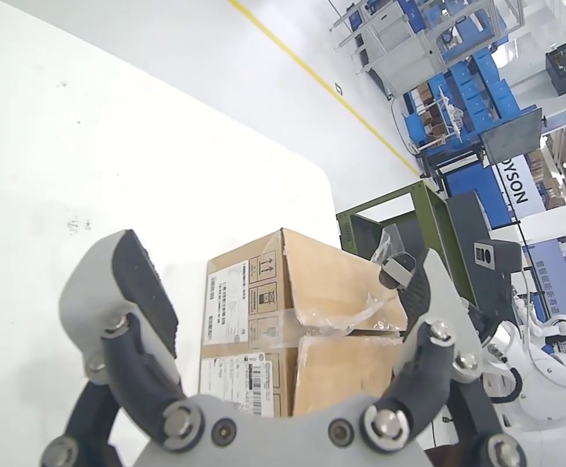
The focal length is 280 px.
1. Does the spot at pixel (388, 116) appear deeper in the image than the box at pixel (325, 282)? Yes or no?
Yes
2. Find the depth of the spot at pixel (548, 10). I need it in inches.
150.7 inches
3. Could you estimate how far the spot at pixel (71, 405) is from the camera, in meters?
0.264 meters
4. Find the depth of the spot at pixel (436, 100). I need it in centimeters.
443.5 centimeters
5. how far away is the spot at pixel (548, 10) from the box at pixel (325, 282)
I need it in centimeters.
644.9 centimeters
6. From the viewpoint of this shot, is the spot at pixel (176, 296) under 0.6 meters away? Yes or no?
Yes
